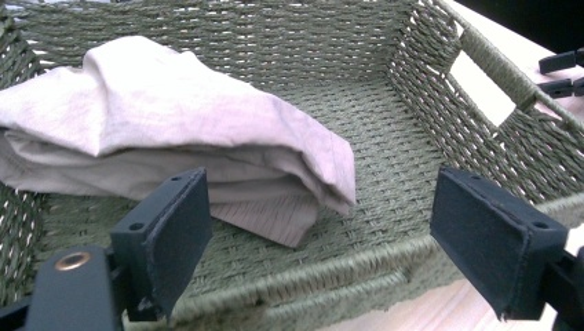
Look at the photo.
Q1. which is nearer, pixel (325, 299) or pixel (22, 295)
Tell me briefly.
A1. Pixel (325, 299) sits closer.

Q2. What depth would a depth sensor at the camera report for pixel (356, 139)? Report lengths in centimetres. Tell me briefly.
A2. Looks like 33.0 cm.

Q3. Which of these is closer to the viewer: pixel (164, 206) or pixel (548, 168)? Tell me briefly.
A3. Should be pixel (164, 206).

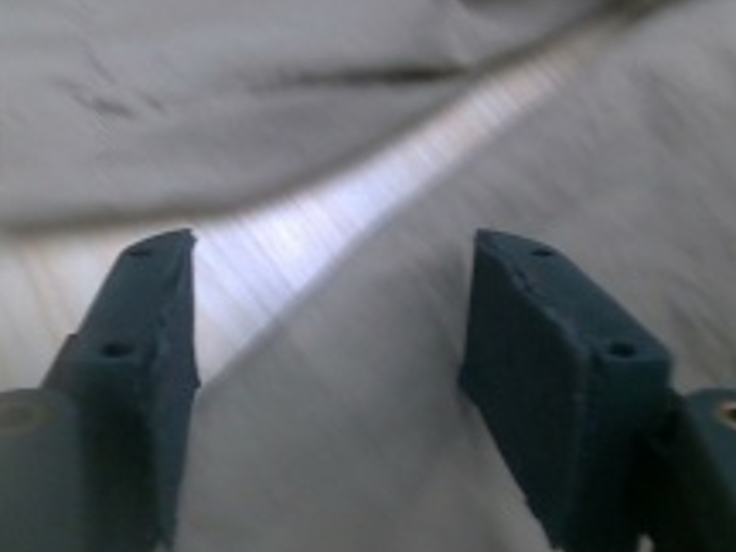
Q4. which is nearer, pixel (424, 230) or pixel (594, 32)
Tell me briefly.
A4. Pixel (424, 230) sits closer.

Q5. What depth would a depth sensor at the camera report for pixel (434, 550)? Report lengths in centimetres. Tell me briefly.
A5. Looks like 9.7 cm.

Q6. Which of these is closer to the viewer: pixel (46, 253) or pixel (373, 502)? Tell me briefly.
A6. Should be pixel (373, 502).

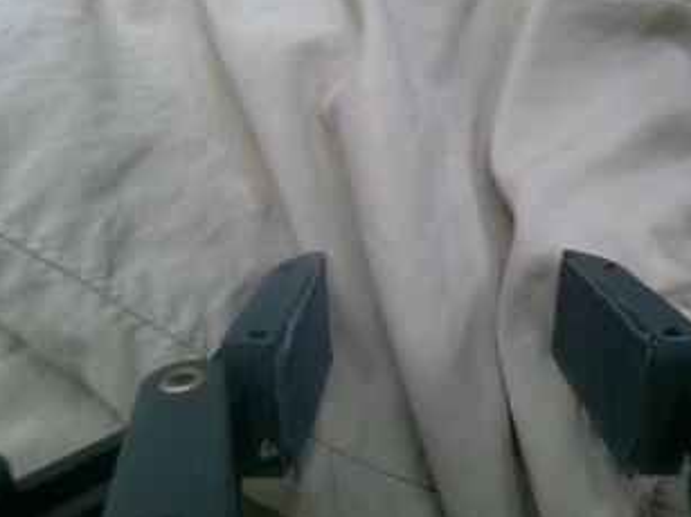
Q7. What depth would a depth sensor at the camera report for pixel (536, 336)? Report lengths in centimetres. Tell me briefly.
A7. Looks like 9.7 cm.

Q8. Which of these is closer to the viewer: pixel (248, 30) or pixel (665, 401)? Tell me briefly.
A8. Should be pixel (665, 401).

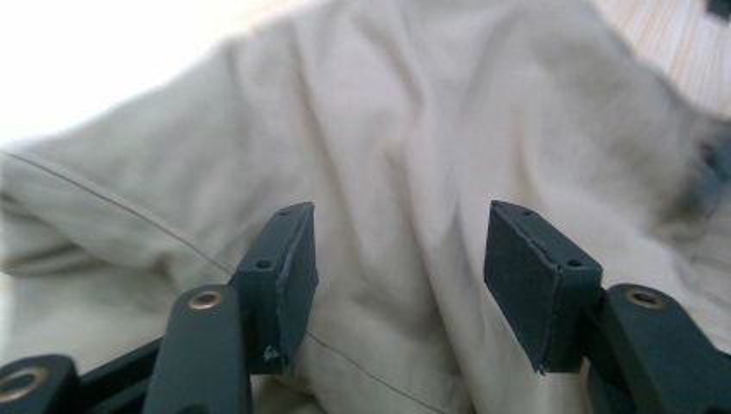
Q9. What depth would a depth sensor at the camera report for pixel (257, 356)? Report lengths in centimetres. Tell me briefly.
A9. Looks like 7.1 cm.

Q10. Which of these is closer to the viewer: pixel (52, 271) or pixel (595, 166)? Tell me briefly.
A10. Should be pixel (52, 271).

